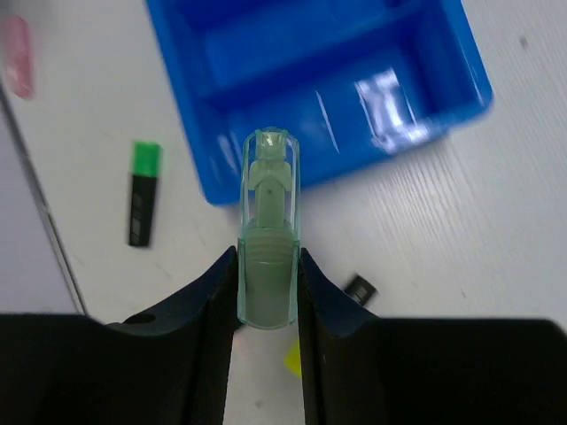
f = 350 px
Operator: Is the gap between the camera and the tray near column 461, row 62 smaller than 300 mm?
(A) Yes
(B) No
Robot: A
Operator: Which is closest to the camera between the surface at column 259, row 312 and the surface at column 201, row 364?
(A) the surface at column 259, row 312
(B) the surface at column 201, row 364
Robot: B
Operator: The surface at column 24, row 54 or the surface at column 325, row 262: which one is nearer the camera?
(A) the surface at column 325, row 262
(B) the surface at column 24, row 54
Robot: A
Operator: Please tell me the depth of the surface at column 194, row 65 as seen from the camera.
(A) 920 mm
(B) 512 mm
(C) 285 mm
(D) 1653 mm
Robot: C
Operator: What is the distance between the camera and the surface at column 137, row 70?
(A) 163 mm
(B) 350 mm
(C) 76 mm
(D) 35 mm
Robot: B
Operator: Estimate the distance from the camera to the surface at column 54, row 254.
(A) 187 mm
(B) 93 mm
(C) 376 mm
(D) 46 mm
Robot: C
